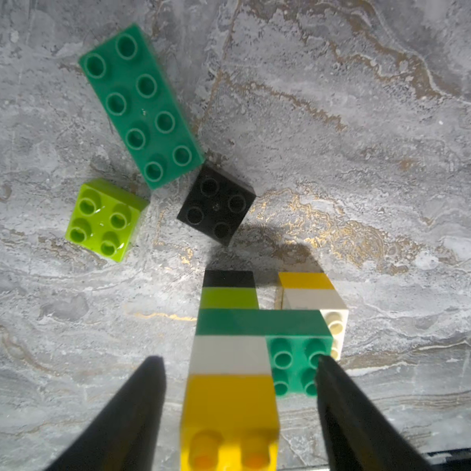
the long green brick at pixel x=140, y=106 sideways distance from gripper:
0.047 meters left
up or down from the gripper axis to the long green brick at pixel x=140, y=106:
up
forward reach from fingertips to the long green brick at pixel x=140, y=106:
0.072 meters
